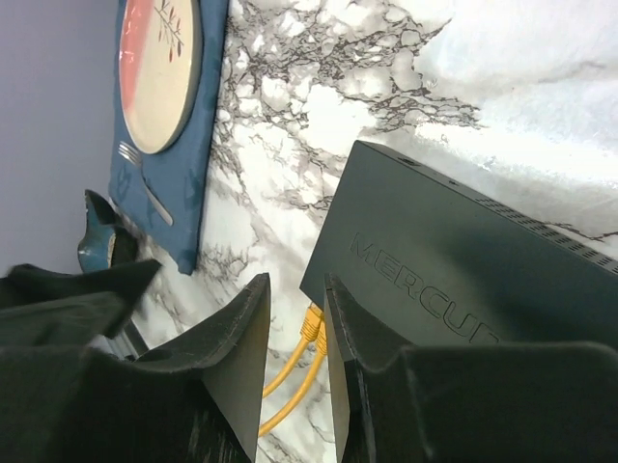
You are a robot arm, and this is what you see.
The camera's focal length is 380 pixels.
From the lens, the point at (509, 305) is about 6 inches away.
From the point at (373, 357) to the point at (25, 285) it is 13 inches.
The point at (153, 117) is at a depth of 17 inches.
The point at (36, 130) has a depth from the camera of 21 inches.
